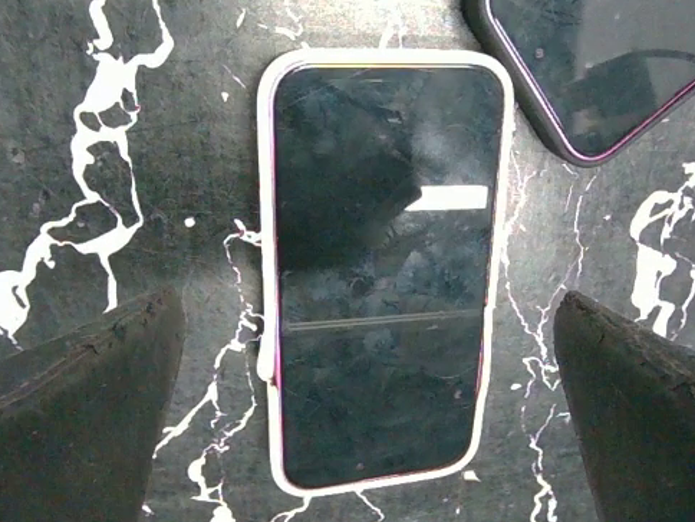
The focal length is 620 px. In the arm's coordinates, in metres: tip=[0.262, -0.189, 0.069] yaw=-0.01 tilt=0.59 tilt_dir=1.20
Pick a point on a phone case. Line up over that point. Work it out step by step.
Phone case: at (305, 58)
Spot straight below the gripper: (337, 246)
Gap right in the picture ~ -0.008 m
Gap up in the picture ~ 0.055 m
Picture right, in the arm's axes = (cos(yaw), sin(yaw)) = (cos(-0.01), sin(-0.01)) = (1.000, -0.010)
Picture up, in the arm's axes = (-sin(yaw), cos(yaw)) = (0.010, 1.000)
Move = gap right * picture right + gap up * picture up = -0.008 * (1.000, -0.010) + 0.055 * (0.010, 1.000) = (-0.007, 0.055) m
Goal = tip + move = (0.262, -0.189) + (-0.007, 0.055) = (0.255, -0.134) m
Distance to move = sqrt((-0.007)**2 + 0.055**2) = 0.055 m
Lined up before the move (within 0.02 m)? 0.055 >= 0.02, so no
